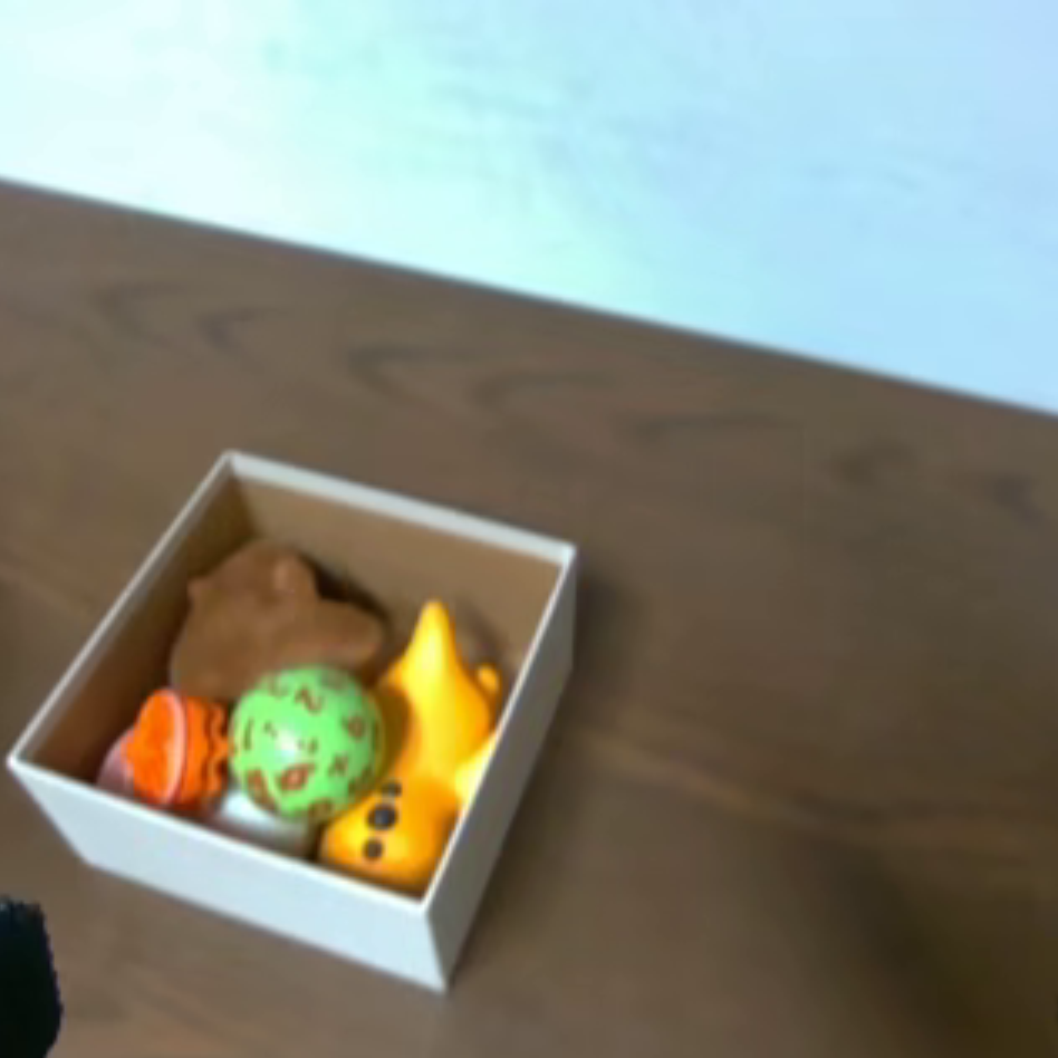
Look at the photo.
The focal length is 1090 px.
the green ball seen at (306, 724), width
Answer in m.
Probably around 0.059 metres.
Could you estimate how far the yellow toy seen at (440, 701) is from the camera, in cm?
I'd say 49.8 centimetres.
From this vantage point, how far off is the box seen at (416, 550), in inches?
It's 21.2 inches away.
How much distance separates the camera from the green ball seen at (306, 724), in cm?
Its depth is about 43.4 centimetres.
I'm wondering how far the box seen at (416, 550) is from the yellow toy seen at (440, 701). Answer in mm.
I'd say 82 millimetres.
